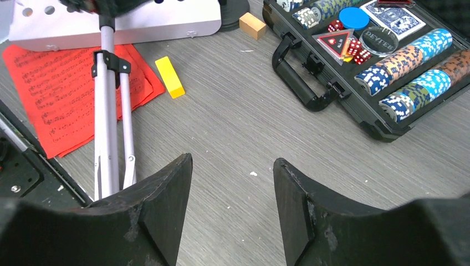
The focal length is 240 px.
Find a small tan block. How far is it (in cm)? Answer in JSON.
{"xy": [253, 26], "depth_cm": 46.2}
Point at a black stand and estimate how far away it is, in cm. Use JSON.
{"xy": [234, 13], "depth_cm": 48.3}
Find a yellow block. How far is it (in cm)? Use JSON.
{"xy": [167, 71], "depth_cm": 42.4}
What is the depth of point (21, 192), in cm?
36.8
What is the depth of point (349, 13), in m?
0.409
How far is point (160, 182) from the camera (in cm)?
9.8
